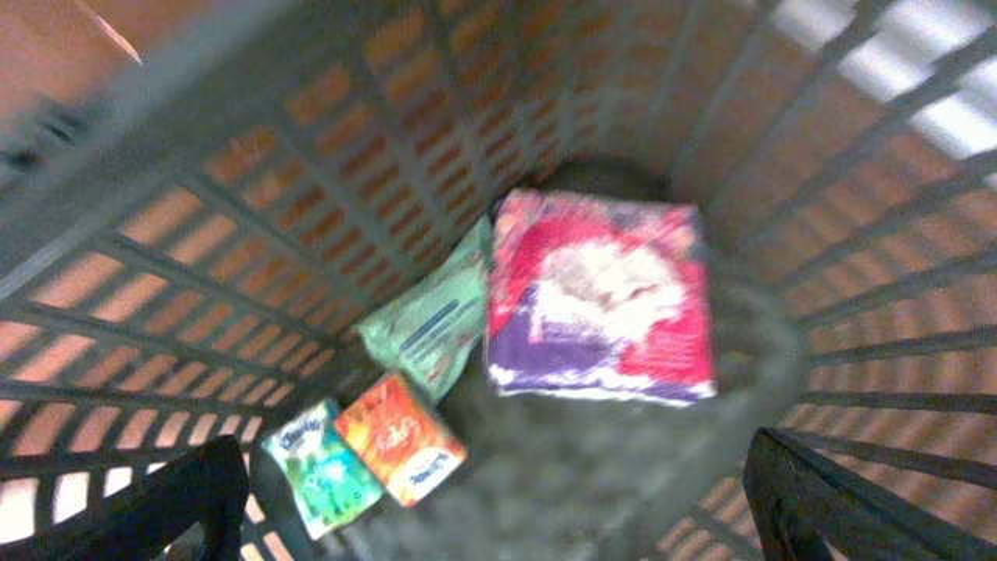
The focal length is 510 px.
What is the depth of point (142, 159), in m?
0.159
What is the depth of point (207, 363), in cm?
26.4
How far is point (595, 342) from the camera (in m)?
0.292
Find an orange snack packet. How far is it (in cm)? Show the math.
Position in the image: (407, 446)
Endpoints: (362, 396), (438, 483)
Apparent size = √((438 - 362)² + (483 - 396)²) = 116 px
Physical size ≈ 7.4 cm
Distance = focal length × physical size / apparent size = 510 × 7.4 / 116 = 32.5 cm
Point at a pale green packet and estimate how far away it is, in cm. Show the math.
Position in the image: (334, 483)
Endpoints: (294, 420), (350, 521)
Apparent size = √((350 - 294)² + (521 - 420)²) = 115 px
Physical size ≈ 7.4 cm
Distance = focal length × physical size / apparent size = 510 × 7.4 / 115 = 32.8 cm
